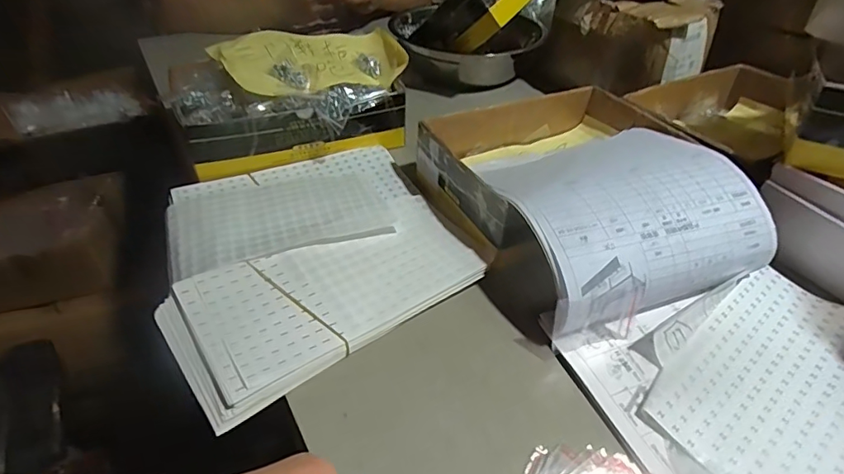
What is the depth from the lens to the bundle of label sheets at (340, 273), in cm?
46.2
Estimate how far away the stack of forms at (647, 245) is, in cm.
46.4
